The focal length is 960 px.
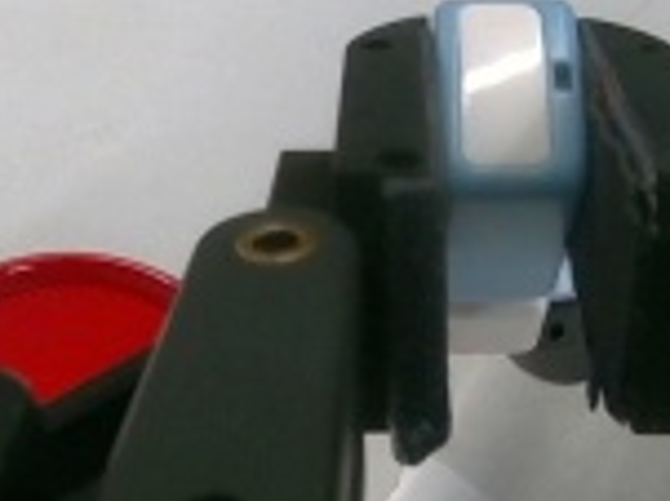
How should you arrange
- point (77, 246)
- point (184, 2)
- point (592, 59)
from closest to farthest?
point (592, 59) < point (77, 246) < point (184, 2)

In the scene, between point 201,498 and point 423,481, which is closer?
point 201,498

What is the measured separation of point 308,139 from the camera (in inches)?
10.99

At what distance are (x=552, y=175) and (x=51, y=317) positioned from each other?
0.456ft

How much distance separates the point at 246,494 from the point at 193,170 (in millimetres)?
211

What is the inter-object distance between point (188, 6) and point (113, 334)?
0.14m

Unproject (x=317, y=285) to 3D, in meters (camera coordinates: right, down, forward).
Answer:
(-0.001, 0.003, 0.075)

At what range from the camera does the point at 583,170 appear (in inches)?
3.92

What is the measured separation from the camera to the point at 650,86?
9.5cm

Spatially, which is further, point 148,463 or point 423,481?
point 423,481

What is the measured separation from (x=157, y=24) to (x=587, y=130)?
0.724 feet

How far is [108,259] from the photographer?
0.22 m

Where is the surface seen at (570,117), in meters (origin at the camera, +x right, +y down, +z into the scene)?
(0.025, -0.014, 0.100)

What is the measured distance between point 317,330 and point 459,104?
0.04 meters

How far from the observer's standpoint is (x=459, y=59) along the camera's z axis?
0.10 m

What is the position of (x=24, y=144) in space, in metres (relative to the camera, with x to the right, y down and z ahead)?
(-0.079, -0.028, 0.255)

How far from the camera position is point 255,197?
10.25 inches

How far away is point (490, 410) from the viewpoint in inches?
9.16

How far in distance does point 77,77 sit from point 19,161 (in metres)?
0.04

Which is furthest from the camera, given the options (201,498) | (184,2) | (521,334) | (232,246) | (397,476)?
(184,2)

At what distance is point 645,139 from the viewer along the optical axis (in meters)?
0.09

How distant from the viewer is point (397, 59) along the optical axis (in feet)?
0.34
